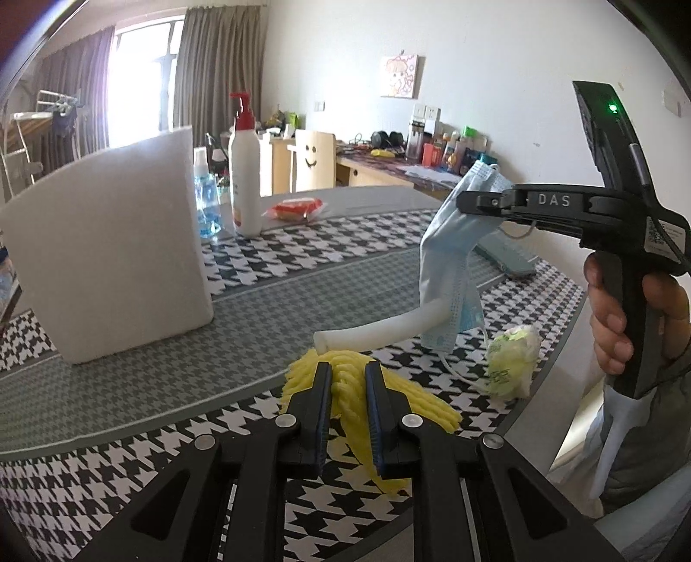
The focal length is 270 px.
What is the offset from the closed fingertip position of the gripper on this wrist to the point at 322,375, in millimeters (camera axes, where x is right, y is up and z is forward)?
(-10, 5, -24)

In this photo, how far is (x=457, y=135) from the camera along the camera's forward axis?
1.012 meters

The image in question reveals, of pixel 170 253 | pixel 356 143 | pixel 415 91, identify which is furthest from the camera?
pixel 356 143

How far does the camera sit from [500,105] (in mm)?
804

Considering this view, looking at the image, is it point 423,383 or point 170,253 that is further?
point 423,383

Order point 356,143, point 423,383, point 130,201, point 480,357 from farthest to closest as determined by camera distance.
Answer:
point 356,143
point 480,357
point 423,383
point 130,201

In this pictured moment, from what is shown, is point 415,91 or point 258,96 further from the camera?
point 258,96

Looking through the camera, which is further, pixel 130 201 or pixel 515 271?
pixel 515 271

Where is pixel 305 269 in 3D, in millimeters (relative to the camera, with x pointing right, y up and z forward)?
(-47, 35, 291)

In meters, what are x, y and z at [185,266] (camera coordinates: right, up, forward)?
(-0.117, 0.025, 0.166)

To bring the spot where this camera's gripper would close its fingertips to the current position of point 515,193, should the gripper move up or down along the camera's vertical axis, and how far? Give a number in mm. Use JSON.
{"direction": "up", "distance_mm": 98}

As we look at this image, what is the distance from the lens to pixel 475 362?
8.22 inches

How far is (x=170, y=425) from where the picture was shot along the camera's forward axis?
13.3 centimetres

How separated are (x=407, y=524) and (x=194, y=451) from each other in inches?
4.81

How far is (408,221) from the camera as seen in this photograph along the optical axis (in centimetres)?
44.6

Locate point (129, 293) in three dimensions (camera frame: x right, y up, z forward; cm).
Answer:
(-16.0, 0.6, 14.7)

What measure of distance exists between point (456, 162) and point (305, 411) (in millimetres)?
1259

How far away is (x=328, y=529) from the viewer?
0.103m

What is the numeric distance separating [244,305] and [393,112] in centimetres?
160.7

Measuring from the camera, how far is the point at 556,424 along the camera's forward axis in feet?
0.513

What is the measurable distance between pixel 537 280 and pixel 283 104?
3.034 meters

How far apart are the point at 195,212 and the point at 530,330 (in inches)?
11.48

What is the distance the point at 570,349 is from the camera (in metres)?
0.230

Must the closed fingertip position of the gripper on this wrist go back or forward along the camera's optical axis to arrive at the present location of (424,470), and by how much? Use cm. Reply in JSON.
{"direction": "back", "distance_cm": 7.4}

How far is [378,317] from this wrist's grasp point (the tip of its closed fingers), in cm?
11.7

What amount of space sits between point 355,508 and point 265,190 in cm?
203.2

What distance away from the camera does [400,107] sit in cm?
123.8
